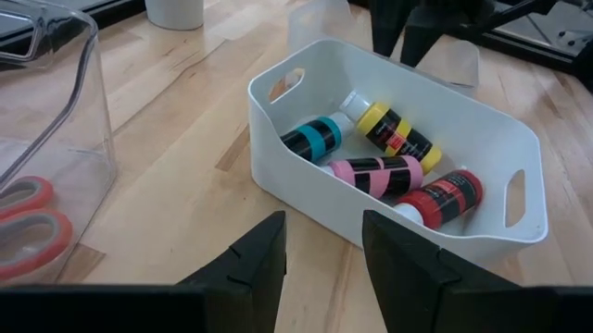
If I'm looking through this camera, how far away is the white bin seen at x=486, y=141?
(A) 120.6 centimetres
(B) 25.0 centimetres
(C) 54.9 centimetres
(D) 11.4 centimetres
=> (B) 25.0 centimetres
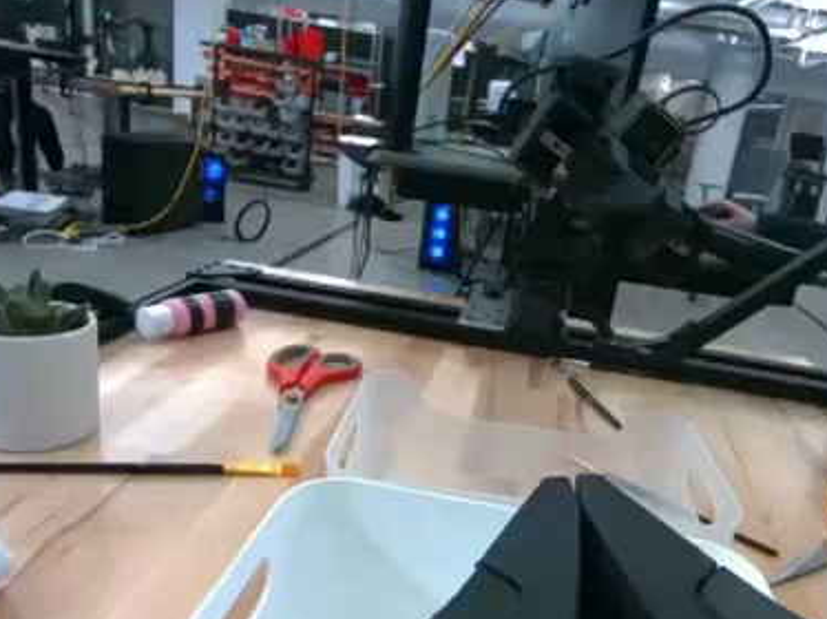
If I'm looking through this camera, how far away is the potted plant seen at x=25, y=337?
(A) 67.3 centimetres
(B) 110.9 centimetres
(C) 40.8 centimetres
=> (C) 40.8 centimetres
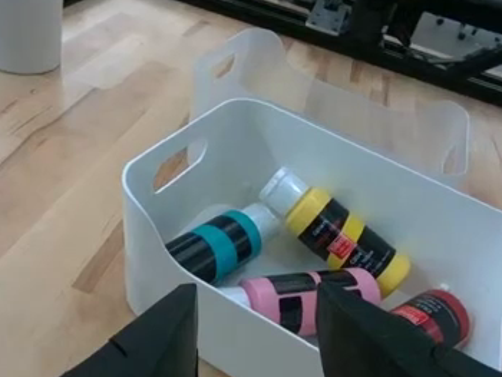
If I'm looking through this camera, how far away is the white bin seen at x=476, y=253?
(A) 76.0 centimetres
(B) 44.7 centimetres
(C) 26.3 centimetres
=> (C) 26.3 centimetres
